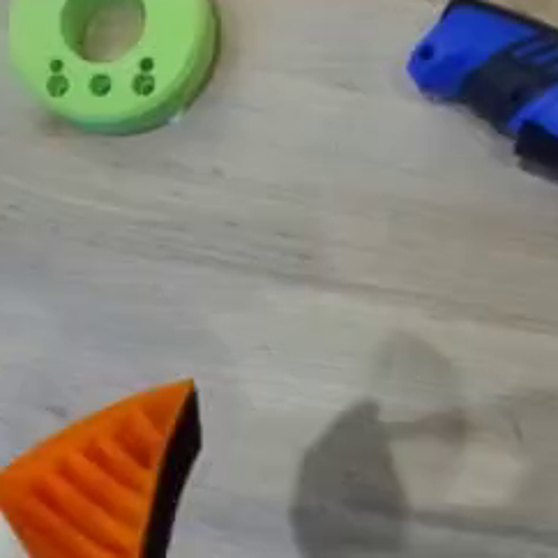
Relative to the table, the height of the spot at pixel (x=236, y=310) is 0.0 cm.
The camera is 36.6 cm above the table.
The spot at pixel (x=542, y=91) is 3.7 cm above the table.
